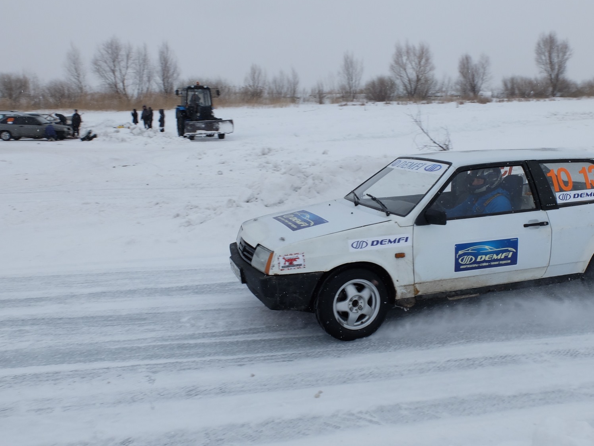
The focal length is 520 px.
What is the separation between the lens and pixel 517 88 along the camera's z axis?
5299 centimetres

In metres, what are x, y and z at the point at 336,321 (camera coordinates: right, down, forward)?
(0.34, 0.84, 4.46)

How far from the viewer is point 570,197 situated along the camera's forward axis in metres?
4.99

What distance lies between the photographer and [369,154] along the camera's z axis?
15373mm

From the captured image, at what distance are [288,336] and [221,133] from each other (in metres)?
21.3

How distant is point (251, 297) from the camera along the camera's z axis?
5.80 metres

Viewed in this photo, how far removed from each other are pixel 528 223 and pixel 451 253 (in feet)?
2.78

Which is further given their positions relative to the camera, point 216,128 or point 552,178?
point 216,128

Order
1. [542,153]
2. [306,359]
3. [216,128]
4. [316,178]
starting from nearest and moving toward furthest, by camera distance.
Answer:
[306,359]
[542,153]
[316,178]
[216,128]

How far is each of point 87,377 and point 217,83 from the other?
6243 centimetres

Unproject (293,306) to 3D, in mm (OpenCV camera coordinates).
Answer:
(-28, 701, 4401)

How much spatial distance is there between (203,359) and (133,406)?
0.78 m

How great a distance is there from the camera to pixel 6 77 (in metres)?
66.7

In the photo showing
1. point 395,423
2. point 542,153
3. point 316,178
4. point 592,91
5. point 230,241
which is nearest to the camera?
point 395,423

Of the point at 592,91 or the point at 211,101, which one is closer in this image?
the point at 211,101

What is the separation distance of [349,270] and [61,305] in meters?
3.35

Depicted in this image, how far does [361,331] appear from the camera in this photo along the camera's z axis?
453 centimetres

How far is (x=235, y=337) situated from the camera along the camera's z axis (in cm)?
479

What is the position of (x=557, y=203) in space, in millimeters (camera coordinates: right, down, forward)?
(2521, -191, 4914)

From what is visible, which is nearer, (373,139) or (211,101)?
(373,139)

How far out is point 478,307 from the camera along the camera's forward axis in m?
5.17

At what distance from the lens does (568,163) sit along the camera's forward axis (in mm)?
5142

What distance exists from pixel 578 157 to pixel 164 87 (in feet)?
223
